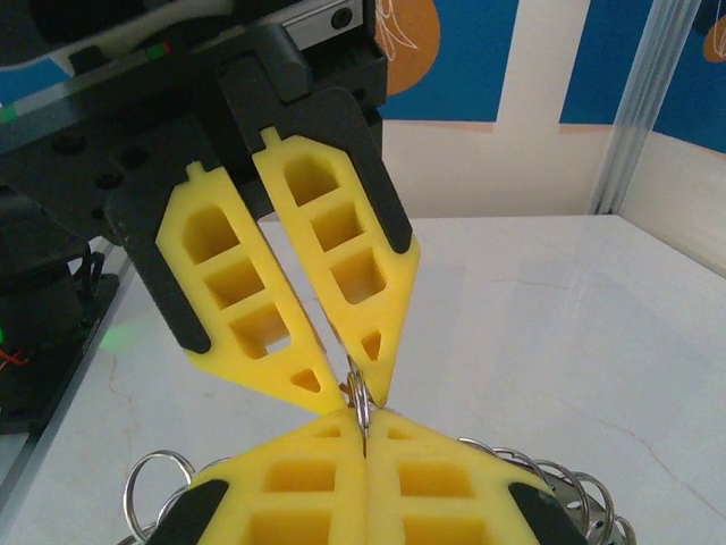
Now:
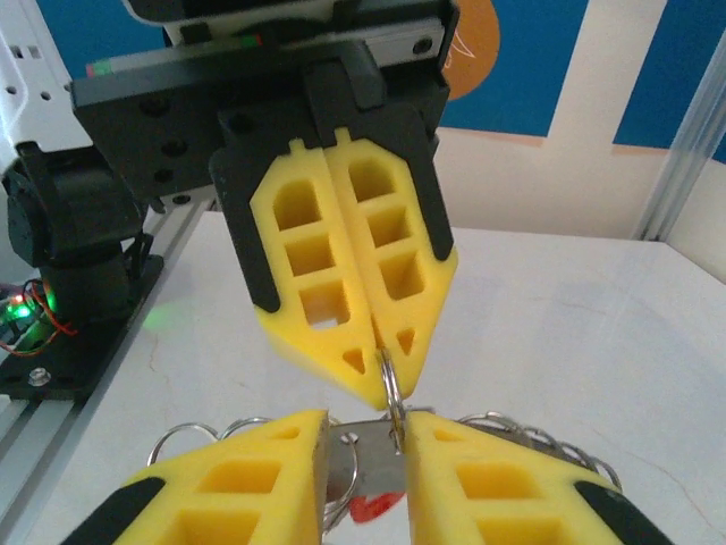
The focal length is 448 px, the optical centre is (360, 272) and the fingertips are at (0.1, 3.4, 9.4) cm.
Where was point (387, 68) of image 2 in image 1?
[309, 50]
